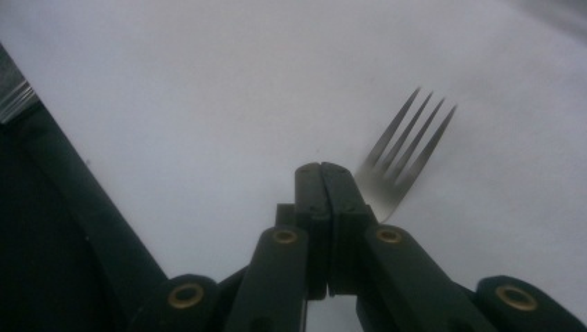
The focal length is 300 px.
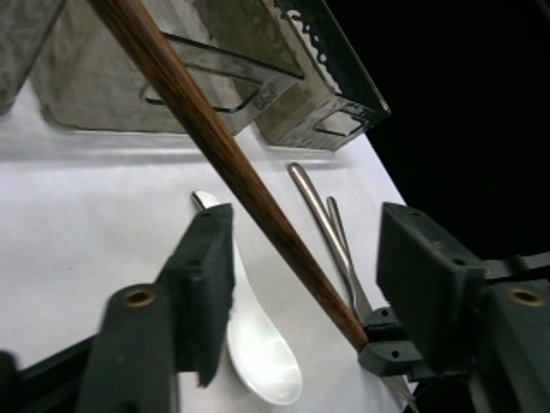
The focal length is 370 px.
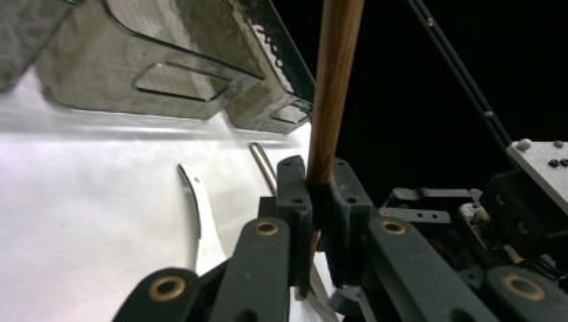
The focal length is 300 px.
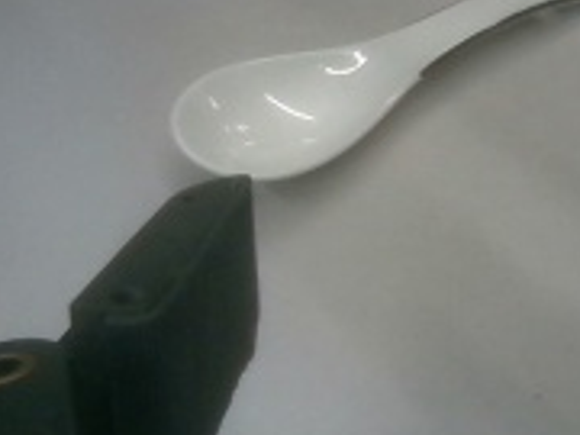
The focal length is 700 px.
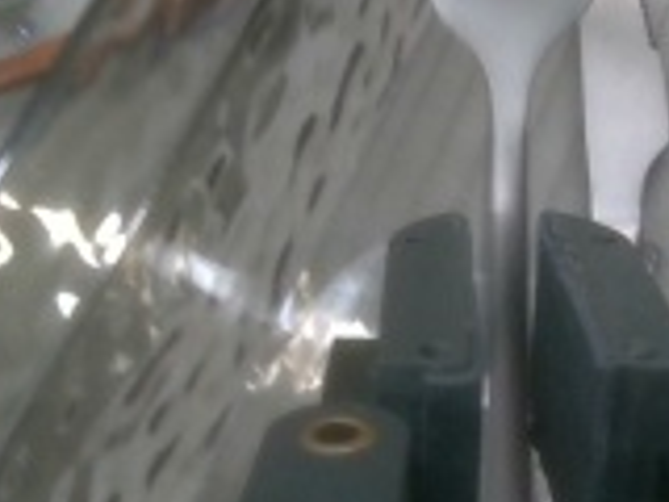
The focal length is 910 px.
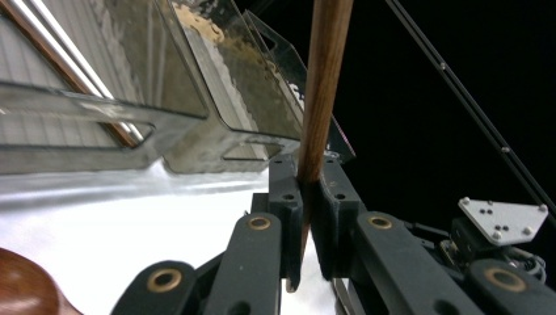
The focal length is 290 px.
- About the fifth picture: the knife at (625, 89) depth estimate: 21.6 centimetres.
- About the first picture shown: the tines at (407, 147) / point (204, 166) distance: 10.5 centimetres.
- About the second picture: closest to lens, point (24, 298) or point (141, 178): Point (24, 298).
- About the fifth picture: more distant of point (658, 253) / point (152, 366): Point (658, 253).
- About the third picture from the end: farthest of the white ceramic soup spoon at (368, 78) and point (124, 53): Point (124, 53).
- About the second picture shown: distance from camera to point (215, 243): 8.4 centimetres.
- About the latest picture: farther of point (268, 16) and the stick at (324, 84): Point (268, 16).
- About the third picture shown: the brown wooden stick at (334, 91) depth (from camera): 7.3 centimetres.
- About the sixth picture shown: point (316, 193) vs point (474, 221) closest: Point (316, 193).
